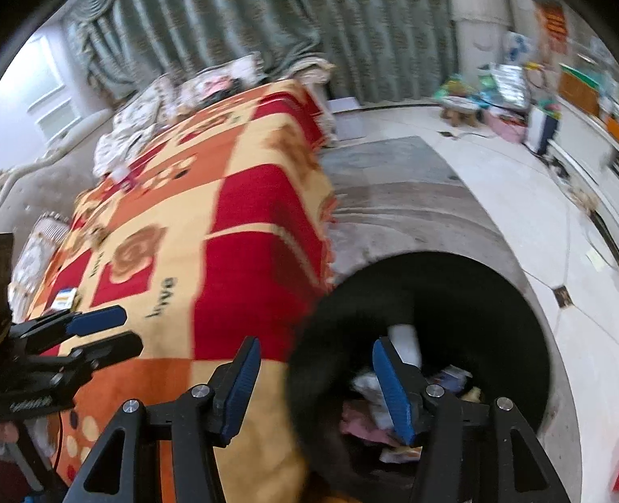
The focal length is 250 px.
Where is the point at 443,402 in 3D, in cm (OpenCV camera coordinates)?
(4.3, 4.7, 6.0)

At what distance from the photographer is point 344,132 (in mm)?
1318

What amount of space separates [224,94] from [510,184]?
1504 mm

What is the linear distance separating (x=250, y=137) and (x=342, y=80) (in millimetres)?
1666

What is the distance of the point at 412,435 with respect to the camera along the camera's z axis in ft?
0.179

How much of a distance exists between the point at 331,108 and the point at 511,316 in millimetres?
1451

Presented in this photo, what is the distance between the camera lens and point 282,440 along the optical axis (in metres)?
0.126

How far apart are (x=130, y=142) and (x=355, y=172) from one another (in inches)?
59.54

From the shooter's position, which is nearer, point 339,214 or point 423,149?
point 339,214

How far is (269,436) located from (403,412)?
105 millimetres

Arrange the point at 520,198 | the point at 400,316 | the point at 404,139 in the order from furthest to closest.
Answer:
1. the point at 404,139
2. the point at 520,198
3. the point at 400,316

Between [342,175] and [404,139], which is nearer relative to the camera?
[342,175]

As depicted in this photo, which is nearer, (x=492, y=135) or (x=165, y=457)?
(x=165, y=457)

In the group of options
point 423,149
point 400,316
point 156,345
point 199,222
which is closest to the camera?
point 156,345

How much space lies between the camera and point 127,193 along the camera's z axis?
0.487 meters

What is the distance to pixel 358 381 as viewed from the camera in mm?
246

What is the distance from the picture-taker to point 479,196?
2.758 ft

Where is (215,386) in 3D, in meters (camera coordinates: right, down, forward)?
(-0.035, 0.048, 0.076)

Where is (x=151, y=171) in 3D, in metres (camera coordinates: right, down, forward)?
(-0.407, -0.220, 0.528)

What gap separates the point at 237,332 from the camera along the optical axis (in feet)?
0.573

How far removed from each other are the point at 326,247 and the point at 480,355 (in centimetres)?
33.8

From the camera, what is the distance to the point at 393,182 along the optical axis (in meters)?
0.995

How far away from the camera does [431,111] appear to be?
1.480 m
